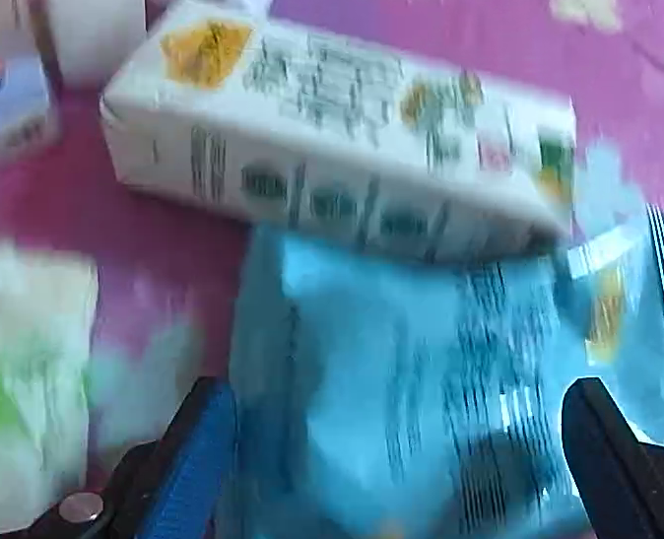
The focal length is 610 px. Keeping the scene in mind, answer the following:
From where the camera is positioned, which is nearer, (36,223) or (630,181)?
(36,223)

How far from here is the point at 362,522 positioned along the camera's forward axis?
108 millimetres

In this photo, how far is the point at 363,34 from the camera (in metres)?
0.209

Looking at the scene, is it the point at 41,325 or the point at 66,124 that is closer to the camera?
the point at 41,325

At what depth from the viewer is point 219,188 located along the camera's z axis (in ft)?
0.491

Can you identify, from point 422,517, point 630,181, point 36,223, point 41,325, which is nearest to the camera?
point 422,517

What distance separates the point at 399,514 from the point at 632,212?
0.132 meters

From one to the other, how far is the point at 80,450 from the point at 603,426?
108 mm

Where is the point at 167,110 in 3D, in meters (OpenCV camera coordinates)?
(-0.039, -0.036, 0.134)

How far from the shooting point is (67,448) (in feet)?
0.396

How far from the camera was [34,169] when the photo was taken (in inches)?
6.55

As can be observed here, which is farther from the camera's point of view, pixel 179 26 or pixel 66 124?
pixel 66 124

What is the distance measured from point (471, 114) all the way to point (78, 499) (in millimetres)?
120

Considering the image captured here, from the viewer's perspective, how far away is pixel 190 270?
0.516 feet

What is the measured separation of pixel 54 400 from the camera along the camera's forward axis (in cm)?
12.3

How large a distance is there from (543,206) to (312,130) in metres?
0.055

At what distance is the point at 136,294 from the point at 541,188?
4.11 inches

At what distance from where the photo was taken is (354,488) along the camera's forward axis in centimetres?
11.0

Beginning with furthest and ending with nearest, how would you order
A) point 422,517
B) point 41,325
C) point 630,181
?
point 630,181
point 41,325
point 422,517

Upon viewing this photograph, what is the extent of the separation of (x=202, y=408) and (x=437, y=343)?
48mm

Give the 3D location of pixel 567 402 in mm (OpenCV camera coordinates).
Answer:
(43, 25, 105)

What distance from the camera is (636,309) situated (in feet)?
0.454

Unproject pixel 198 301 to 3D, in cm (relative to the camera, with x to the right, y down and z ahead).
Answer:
(-3.4, 0.8, 15.3)
